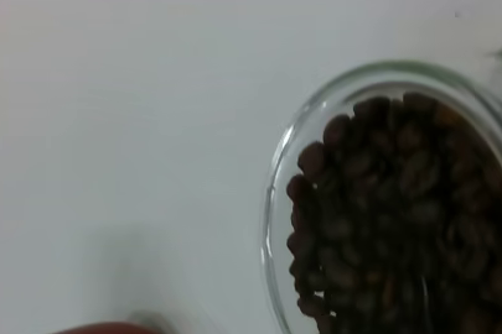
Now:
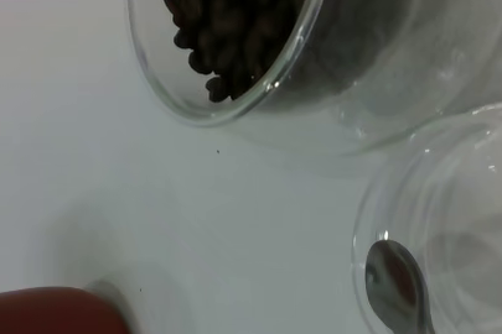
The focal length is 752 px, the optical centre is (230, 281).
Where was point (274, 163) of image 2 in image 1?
hidden
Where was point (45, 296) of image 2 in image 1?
out of view
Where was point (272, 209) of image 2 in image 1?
out of view
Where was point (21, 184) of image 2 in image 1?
[66, 171]
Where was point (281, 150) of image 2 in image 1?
hidden
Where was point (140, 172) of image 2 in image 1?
[207, 227]
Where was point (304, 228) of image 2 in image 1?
out of view
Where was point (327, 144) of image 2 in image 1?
hidden
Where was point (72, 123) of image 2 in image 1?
[130, 138]
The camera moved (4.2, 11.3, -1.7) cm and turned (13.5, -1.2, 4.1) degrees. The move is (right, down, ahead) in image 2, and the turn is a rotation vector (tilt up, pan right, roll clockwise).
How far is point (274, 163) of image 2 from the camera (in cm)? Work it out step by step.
Match in image 1: hidden, so can't triangulate
Depth by eye: about 29.2 cm
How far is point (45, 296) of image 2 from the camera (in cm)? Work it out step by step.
Match in image 1: out of view, so can't triangulate
Depth by eye: about 37.8 cm
